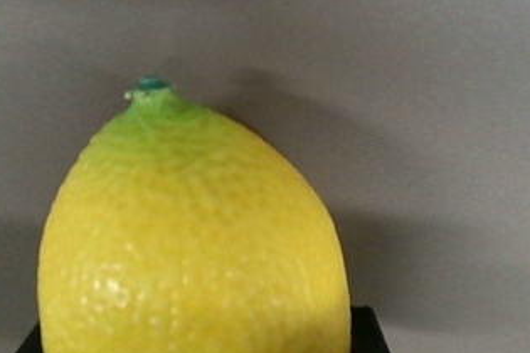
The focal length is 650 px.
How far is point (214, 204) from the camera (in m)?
0.111
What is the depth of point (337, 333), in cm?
12.0
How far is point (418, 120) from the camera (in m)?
0.146
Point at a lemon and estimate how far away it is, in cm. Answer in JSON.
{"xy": [194, 298], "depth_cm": 10.5}
